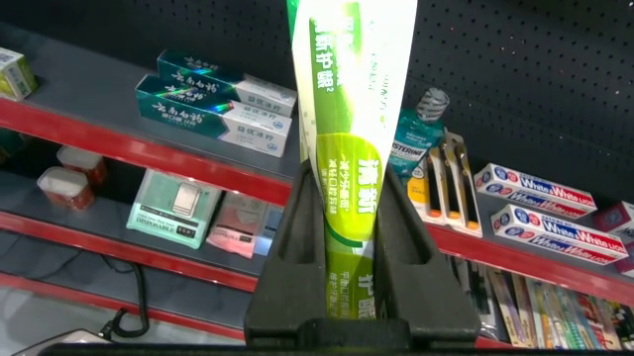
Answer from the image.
Q: Tell me which of the spot at x=577, y=317 and the spot at x=43, y=26 is more distant from the lens. Use a full sentence.
A: Of the spot at x=577, y=317 and the spot at x=43, y=26, the one farther from the camera is the spot at x=577, y=317.
Q: Is the spot at x=66, y=178 more than 100 cm from where the picture was taken? Reply YES or NO.
A: NO
Q: So how far is the spot at x=43, y=26 from the spot at x=48, y=262? Use a full sentence.
A: A string stretched from the spot at x=43, y=26 to the spot at x=48, y=262 would measure 83.9 cm.
Q: Compare the depth of the spot at x=459, y=121 and the spot at x=463, y=186; which is closer to the camera? Use a full sentence.
A: Checking the spot at x=459, y=121 against the spot at x=463, y=186, the one with less depth is the spot at x=463, y=186.
Q: What's the depth to the spot at x=604, y=225? Use a full sentence.
A: In camera coordinates, the spot at x=604, y=225 has a depth of 59.5 cm.
